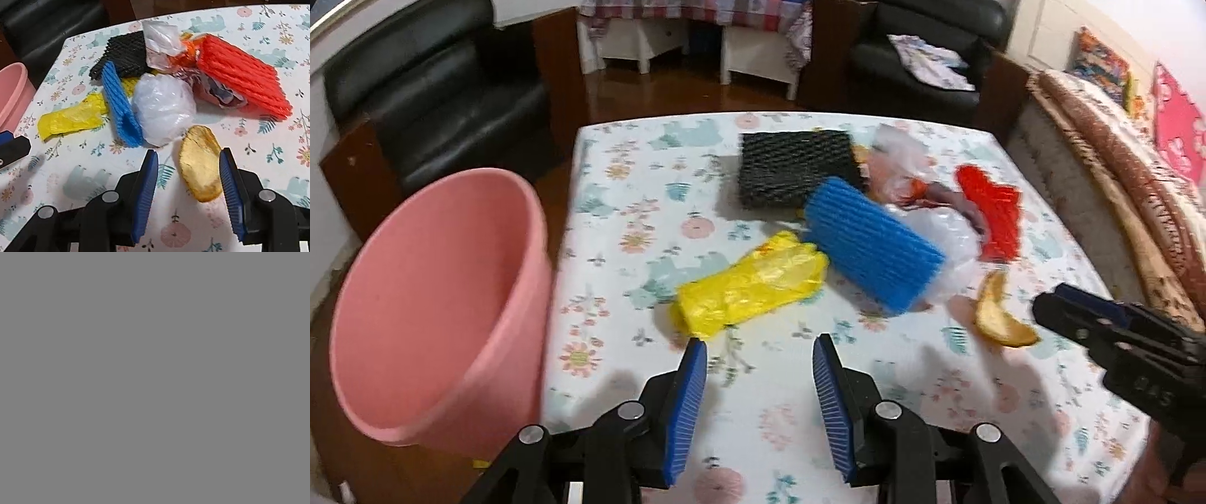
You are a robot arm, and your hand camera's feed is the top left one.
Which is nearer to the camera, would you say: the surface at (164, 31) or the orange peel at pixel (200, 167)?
the orange peel at pixel (200, 167)

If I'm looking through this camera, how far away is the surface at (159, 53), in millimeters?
~212 millimeters

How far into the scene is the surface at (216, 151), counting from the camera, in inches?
~6.3 inches

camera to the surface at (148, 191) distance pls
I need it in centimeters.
~10.0 centimeters

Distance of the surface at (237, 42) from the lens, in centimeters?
~26.4 centimeters

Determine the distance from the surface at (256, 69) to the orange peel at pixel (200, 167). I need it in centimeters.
~9.9 centimeters

